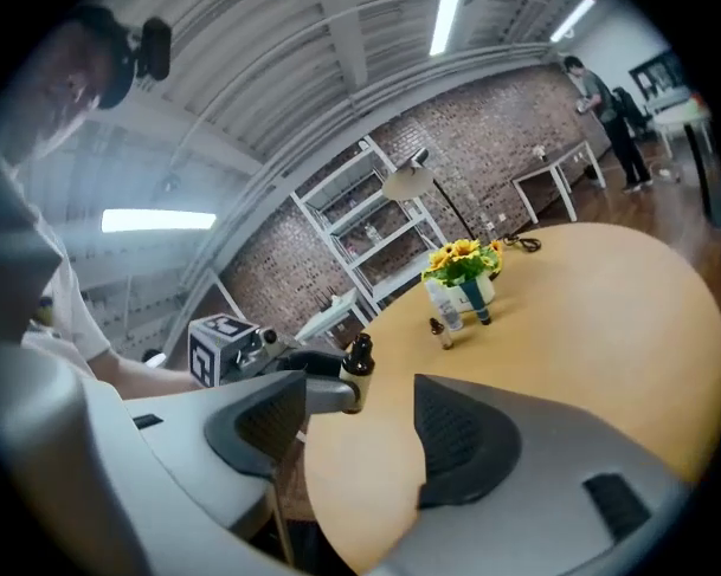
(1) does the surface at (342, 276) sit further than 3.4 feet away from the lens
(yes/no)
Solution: Yes
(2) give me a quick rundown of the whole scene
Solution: Tilted fisheye view of a workshop-like room with a brick wall, a white ceiling and strip lights. A round wooden table holds yellow flowers, a lamp and a few small bottles and tubes, with gripper jaws in the foreground. One person is close on the left next to a device with a black-and-white marker cube, and another stands in the far background.
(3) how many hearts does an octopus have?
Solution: An octopus has three hearts.
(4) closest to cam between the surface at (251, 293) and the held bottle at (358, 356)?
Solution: It's the held bottle at (358, 356).
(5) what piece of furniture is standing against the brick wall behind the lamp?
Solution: A white shelving unit
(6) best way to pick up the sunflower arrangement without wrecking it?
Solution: Grip the pot, not the petals
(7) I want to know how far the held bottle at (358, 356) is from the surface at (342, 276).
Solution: Somewhere around 7.9 feet.
